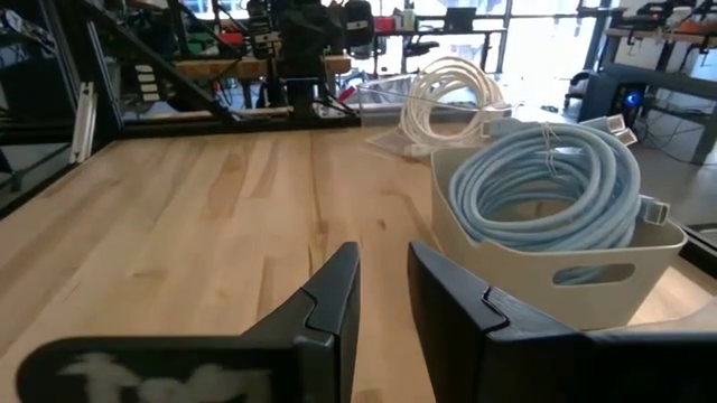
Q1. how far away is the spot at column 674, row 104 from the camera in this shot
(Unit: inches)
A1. 116.2 in

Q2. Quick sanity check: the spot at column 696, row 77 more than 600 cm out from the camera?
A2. nope

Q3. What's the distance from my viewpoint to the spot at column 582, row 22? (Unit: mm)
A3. 3845 mm

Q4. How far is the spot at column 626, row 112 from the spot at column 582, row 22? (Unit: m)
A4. 1.465 m

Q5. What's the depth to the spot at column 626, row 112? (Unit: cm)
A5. 297.6 cm

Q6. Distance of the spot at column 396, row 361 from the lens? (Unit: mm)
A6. 254 mm

